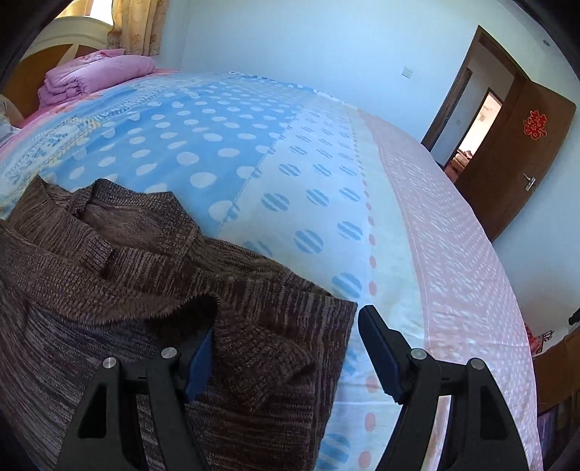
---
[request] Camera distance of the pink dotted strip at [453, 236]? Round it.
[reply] 33 centimeters
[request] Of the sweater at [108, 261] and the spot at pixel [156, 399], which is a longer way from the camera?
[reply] the sweater at [108, 261]
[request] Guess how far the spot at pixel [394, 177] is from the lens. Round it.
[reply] 40 centimeters
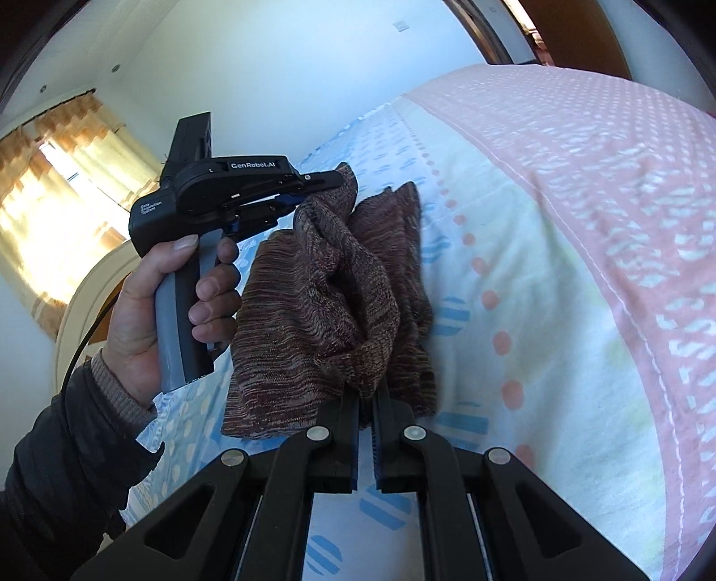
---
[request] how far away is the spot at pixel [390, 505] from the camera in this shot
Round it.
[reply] 11 centimeters
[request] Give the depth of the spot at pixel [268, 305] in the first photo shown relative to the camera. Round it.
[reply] 14 centimeters
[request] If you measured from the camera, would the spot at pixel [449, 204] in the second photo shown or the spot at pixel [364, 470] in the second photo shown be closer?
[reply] the spot at pixel [364, 470] in the second photo shown
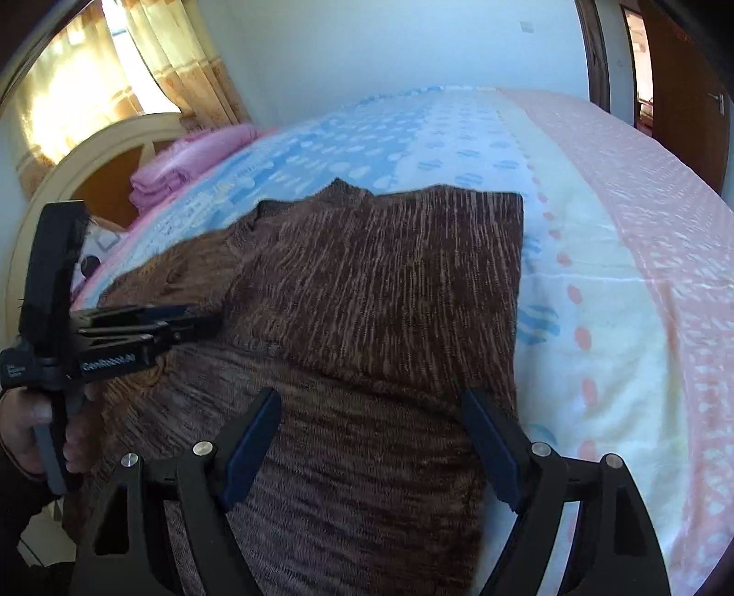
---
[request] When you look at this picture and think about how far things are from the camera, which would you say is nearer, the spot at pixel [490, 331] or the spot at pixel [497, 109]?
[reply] the spot at pixel [490, 331]
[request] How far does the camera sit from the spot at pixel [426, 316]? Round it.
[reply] 14 centimeters
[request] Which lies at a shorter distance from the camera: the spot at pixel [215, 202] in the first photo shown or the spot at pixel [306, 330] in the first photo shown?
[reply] the spot at pixel [306, 330] in the first photo shown
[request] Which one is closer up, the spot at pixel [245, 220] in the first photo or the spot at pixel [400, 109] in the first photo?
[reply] the spot at pixel [245, 220] in the first photo
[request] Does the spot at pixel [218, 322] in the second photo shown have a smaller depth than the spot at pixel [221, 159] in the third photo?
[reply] yes
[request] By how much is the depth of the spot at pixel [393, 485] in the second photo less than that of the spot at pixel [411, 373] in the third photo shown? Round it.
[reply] 6 centimeters
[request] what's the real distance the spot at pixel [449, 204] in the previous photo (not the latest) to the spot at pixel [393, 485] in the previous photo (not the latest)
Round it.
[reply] 24 centimeters
